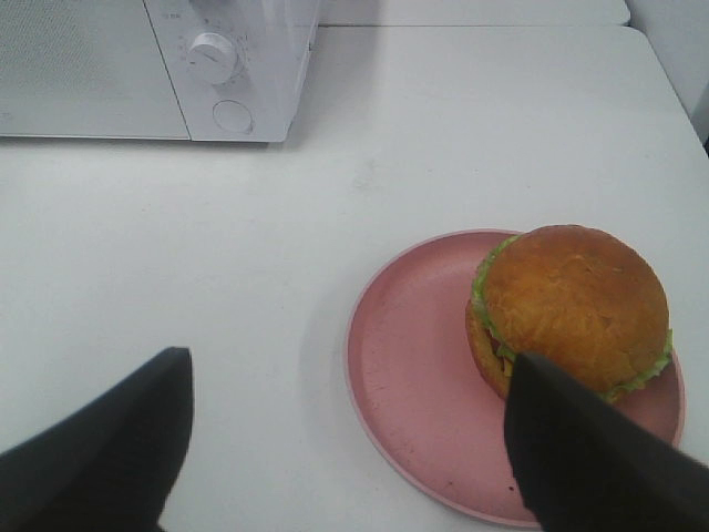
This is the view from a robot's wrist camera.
(1) For the log: distance between the surface at <538, 21> and the surface at <599, 290>? Reply in plain English.
Solution: I'd say 47.3 cm.
(2) If I'm looking through this camera, how far away is the surface at <21, 174>? Reply in plain English.
Solution: Its depth is about 53.3 cm.
(3) In three-dimensional space, how far apart are the surface at <415, 201> and the surface at <83, 297>? Reply in plain English.
Solution: I'd say 28.2 cm.
(4) Let me check the distance from the surface at <21, 174> to the surface at <62, 364>. Reply in plain English.
Solution: Just about 22.9 cm.
(5) Distance from camera to the surface at <62, 364>: does it exceed 23 cm?
Solution: yes
(6) Could you check which is nearer to the camera, the surface at <599, 290> or the surface at <538, 21>? Reply in plain English.
Solution: The surface at <599, 290>, I think.
